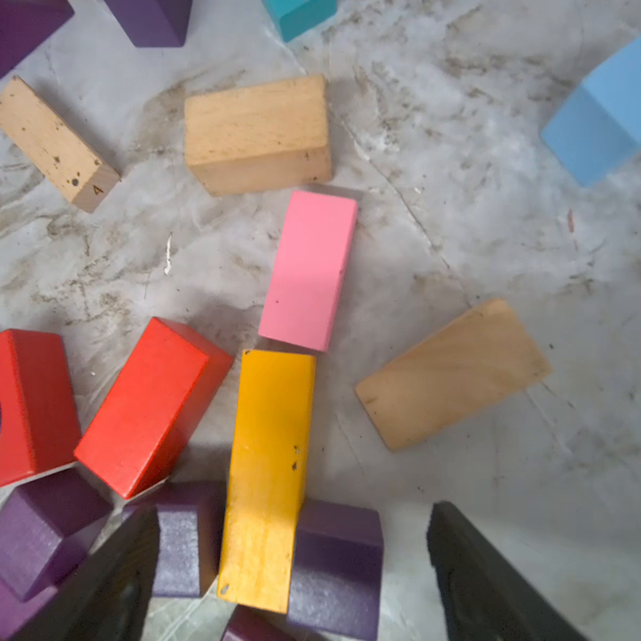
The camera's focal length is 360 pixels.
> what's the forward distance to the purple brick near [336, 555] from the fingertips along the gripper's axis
1.2cm
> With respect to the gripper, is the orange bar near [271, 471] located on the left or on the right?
left
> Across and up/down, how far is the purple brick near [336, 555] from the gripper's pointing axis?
right: 1.3cm, down: 3.1cm
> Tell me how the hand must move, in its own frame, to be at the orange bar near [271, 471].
left: 1.1cm, down: 2.5cm, forward: 3.8cm
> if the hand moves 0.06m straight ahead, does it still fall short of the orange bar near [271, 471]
no
